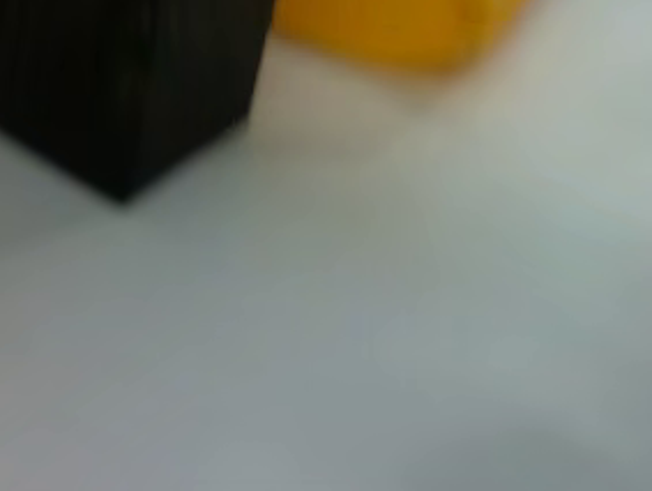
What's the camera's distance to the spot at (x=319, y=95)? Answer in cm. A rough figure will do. 53 centimeters
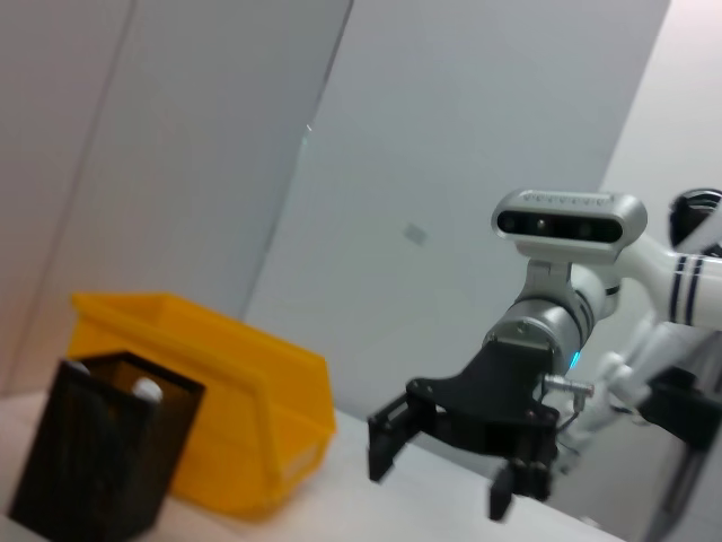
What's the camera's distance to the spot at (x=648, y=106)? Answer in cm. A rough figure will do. 245 centimeters
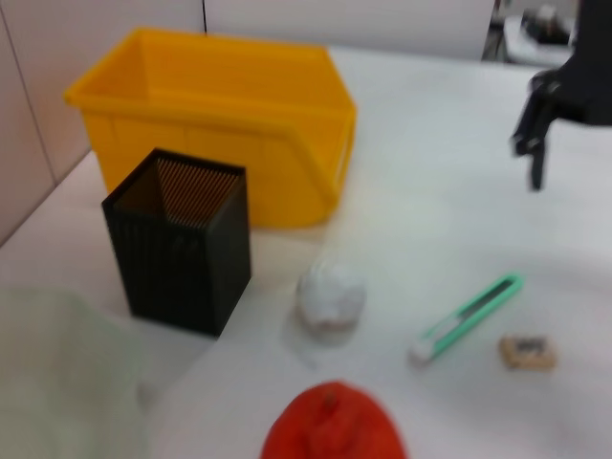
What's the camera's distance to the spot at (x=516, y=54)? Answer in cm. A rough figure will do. 186 centimeters
